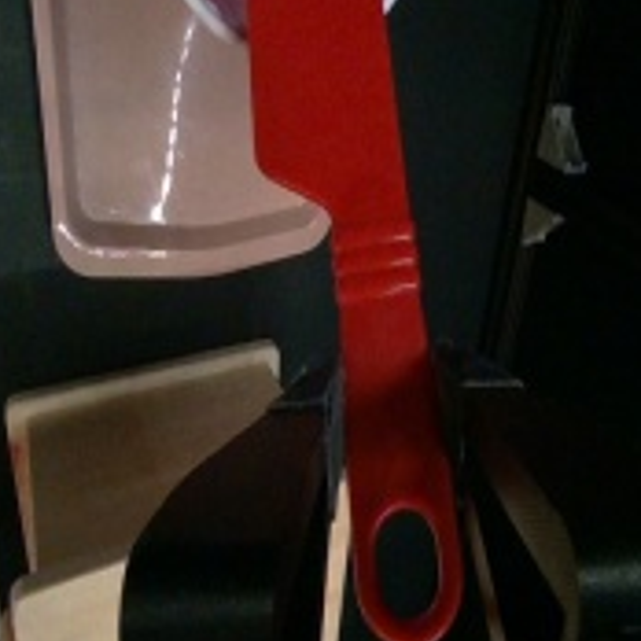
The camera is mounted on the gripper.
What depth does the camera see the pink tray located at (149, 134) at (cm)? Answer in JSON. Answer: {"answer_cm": 29}
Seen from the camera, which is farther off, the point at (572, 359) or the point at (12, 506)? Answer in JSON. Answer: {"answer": "point at (572, 359)"}
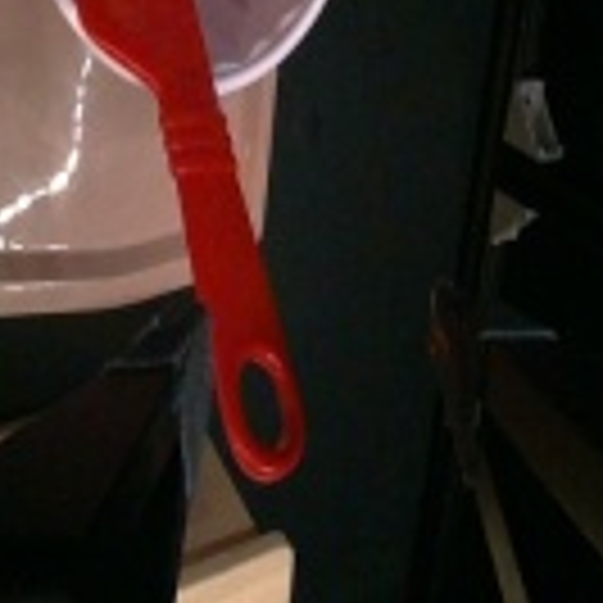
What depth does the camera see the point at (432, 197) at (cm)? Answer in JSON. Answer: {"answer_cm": 43}
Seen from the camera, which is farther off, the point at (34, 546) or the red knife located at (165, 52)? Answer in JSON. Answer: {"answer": "red knife located at (165, 52)"}
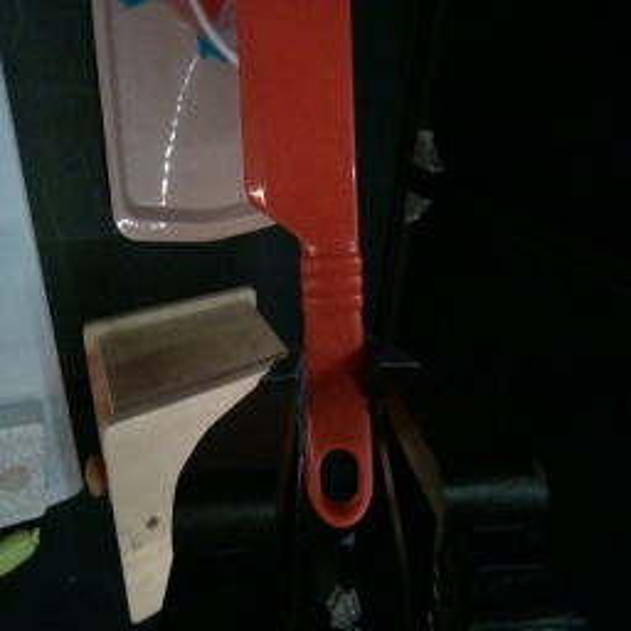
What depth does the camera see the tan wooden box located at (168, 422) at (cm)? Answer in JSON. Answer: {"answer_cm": 25}
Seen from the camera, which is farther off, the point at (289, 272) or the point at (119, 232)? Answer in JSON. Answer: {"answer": "point at (289, 272)"}
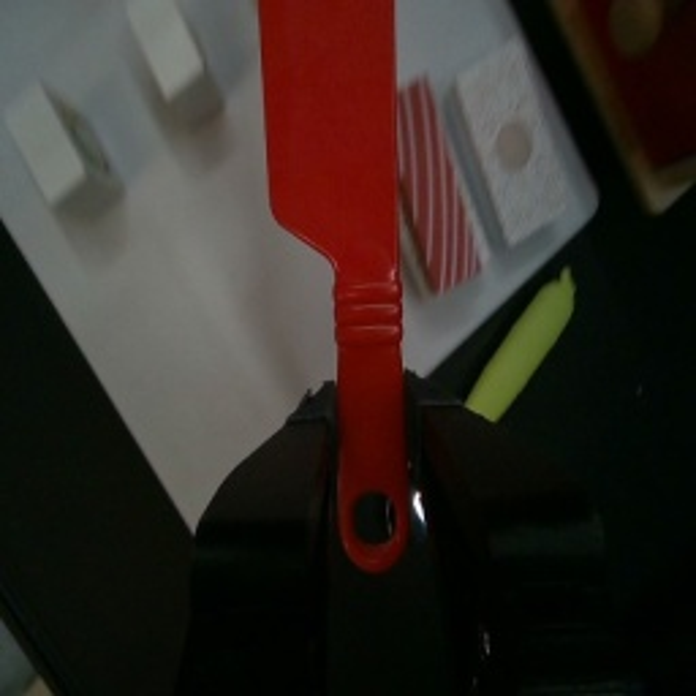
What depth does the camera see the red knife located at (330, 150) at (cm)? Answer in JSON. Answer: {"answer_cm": 12}
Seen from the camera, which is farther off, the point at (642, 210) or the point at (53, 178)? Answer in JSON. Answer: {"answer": "point at (642, 210)"}
